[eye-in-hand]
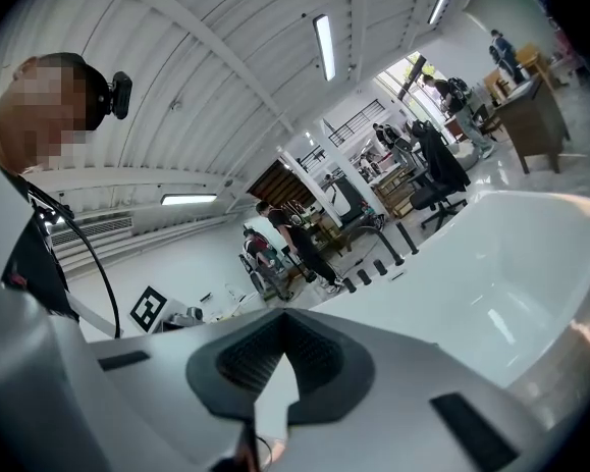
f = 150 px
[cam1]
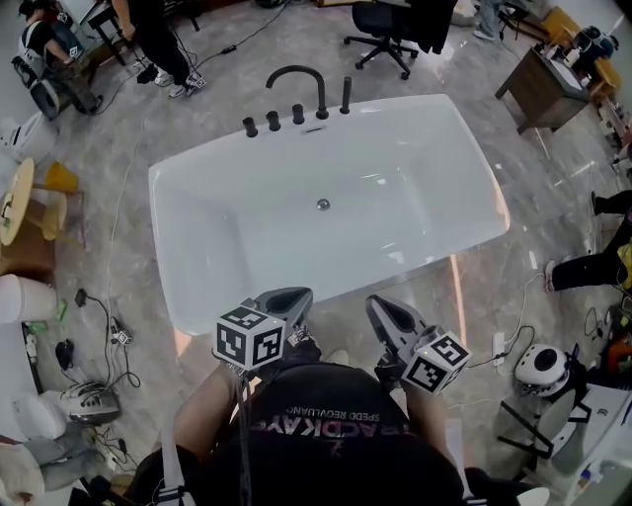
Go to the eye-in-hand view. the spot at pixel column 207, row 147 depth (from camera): 1.88 m
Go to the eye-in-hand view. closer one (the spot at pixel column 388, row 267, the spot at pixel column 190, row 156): The spot at pixel column 388, row 267
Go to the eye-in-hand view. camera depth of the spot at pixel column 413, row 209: 2.24 m
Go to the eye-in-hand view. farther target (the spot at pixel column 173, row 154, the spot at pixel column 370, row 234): The spot at pixel column 370, row 234
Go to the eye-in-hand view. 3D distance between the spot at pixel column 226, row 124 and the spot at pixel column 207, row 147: 0.44 m
